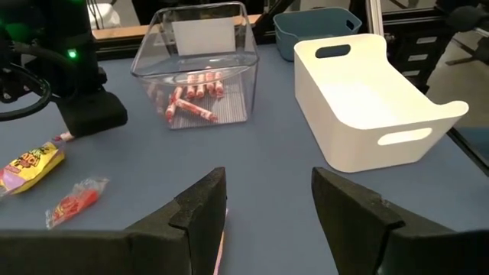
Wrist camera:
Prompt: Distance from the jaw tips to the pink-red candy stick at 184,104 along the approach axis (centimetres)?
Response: 23.1 cm

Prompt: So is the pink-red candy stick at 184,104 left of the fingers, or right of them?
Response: Left

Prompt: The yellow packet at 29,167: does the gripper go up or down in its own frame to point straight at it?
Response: Down

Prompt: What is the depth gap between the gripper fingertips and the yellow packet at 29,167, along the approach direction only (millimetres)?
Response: 178 mm

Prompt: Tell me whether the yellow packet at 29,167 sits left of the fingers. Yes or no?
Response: Yes

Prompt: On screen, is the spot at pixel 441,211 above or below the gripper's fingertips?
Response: Below

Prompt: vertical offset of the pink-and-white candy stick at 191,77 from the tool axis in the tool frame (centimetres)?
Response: Up: 2.5 cm

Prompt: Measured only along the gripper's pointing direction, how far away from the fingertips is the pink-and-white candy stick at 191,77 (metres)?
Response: 0.206 m

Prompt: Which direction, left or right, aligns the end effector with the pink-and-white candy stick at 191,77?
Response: Left

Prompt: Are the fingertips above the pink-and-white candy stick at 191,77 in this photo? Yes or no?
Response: No

